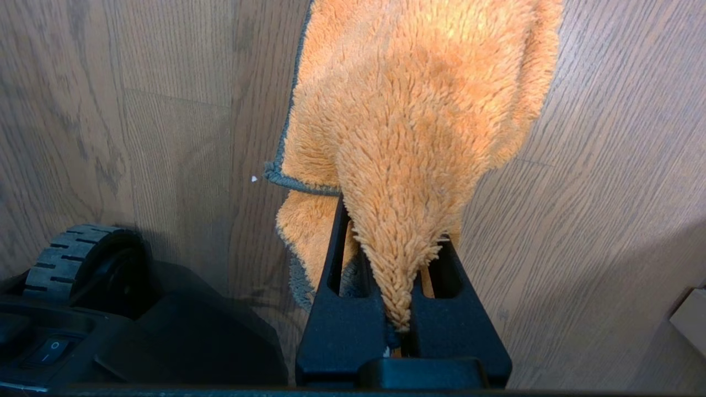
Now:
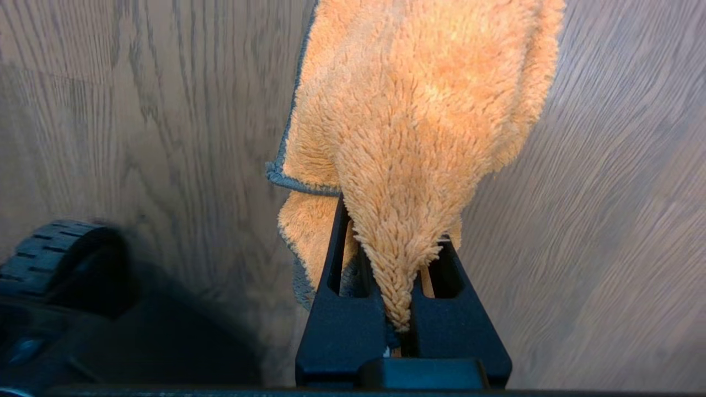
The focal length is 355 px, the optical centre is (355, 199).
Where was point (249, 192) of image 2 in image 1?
[60, 152]
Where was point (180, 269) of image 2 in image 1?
[16, 234]
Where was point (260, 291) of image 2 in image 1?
hidden
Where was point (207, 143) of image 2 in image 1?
[9, 102]
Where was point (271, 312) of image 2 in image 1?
hidden
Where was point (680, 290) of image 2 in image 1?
[506, 251]
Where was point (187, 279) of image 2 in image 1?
[25, 243]
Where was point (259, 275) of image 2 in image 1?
hidden
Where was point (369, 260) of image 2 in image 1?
on the gripper
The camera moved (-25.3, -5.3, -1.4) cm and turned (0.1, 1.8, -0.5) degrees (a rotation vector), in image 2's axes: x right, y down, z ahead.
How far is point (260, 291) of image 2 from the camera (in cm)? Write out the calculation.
In image 1: hidden, so can't triangulate
Estimated depth: about 50.2 cm
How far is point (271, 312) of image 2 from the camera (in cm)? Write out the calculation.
In image 1: hidden, so can't triangulate
Estimated depth: about 51.5 cm
